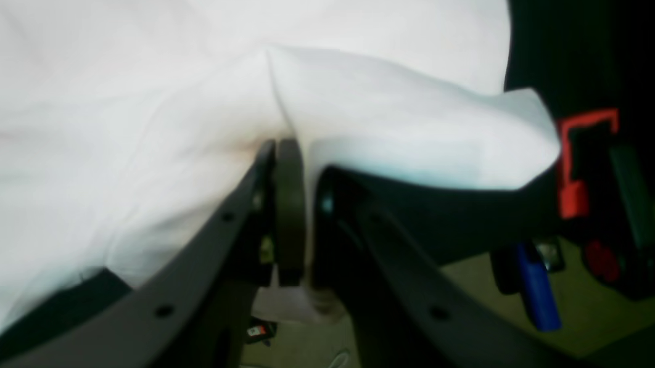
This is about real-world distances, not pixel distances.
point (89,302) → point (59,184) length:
7 centimetres.
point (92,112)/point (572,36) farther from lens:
Point (572,36).
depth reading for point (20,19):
13 centimetres.
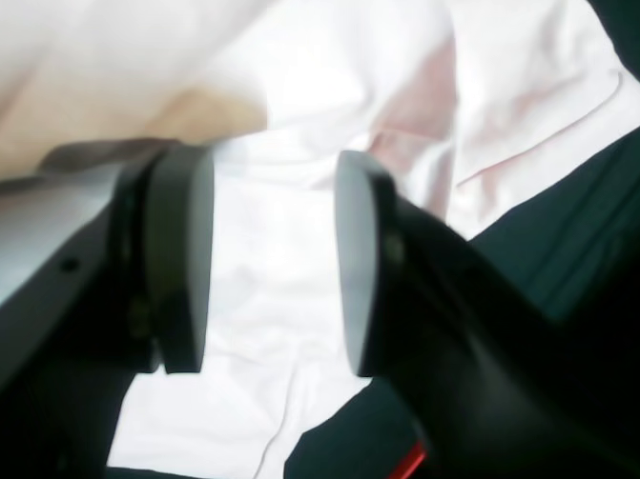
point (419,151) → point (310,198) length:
4 centimetres.
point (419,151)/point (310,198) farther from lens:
Point (310,198).
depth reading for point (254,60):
13 centimetres.
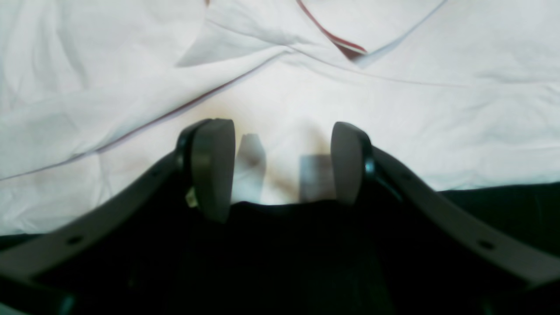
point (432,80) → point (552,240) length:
12 centimetres.
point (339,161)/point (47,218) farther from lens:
Point (47,218).
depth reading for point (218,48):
13 centimetres.
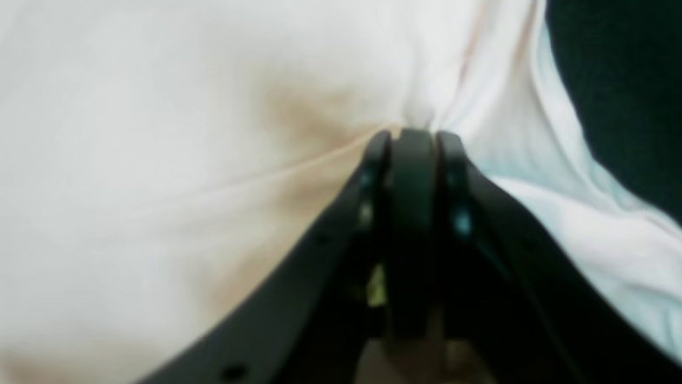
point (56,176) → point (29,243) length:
2 centimetres.
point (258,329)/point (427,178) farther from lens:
Point (427,178).
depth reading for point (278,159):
12 centimetres.
